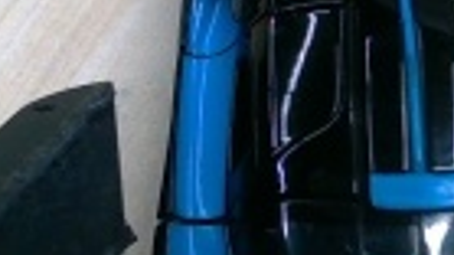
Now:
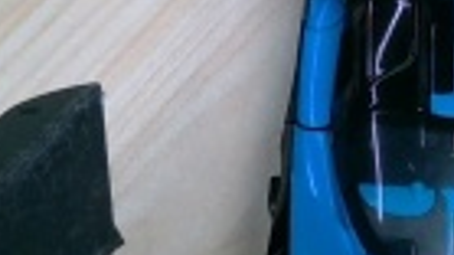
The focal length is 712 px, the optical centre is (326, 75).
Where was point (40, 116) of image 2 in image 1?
on the gripper
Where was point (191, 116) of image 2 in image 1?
out of view
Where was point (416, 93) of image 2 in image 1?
moved
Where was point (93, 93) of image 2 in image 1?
on the gripper
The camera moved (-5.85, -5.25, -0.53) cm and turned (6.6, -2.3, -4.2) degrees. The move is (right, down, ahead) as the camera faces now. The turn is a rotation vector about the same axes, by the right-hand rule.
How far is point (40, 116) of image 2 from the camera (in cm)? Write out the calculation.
In image 1: it moves with the camera, so can't triangulate
Depth by eye ≈ 8.6 cm
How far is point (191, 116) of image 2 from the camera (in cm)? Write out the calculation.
In image 1: out of view, so can't triangulate
Depth by eye ≈ 16.4 cm
